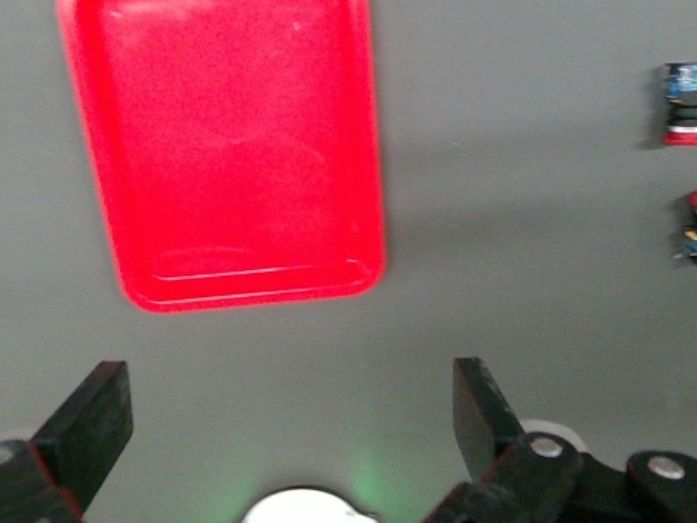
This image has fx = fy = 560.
how far do I still have to push forward to be even with the red tray at (220, 69)
Give it in cm.
Measured along the approach axis, the fingertips are short of the red tray at (220, 69) by 36.8 cm.

Relative to the gripper, is the red tray at (220, 69) on the left? (Y/N)
Y

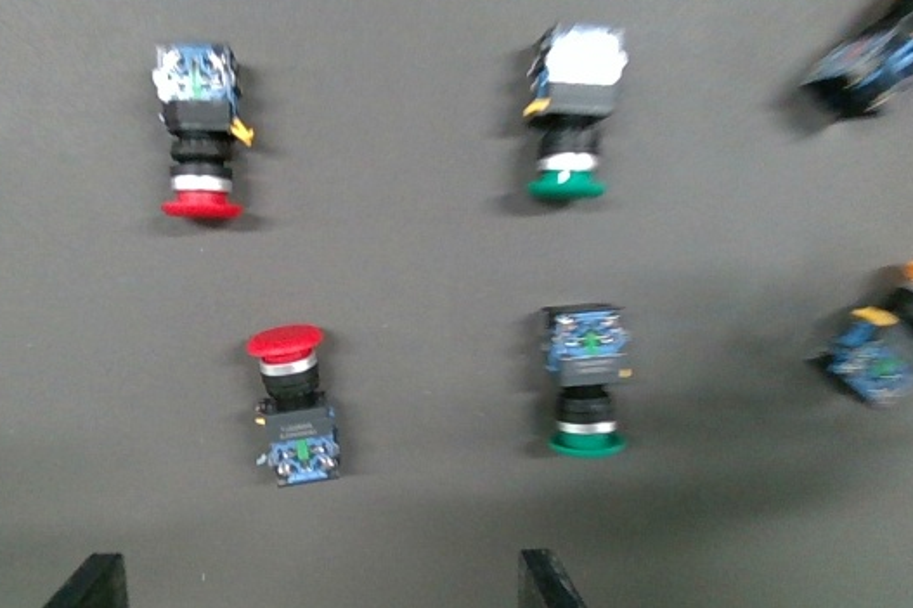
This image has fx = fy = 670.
how far do I still have to push forward to be even with the red-capped button at (286, 343)
Give it in cm.
Measured along the approach axis, the fingertips are short of the red-capped button at (286, 343) by 17.3 cm.

Relative to the gripper, is the red-capped button at (286, 343) on the left? (Y/N)
Y

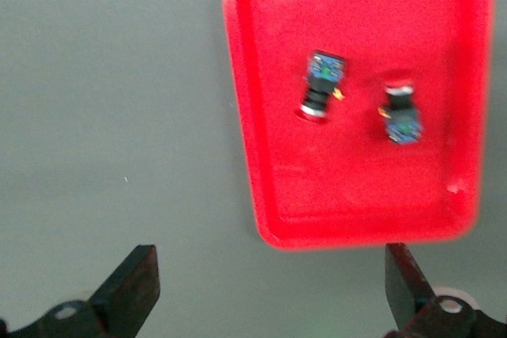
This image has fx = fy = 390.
how far do I still have to push forward to be even with the red tray at (405, 16)
Give it in cm.
Measured along the approach axis, the fingertips are short of the red tray at (405, 16) by 26.2 cm.

Relative to the gripper, is the red tray at (405, 16) on the left? (Y/N)
N

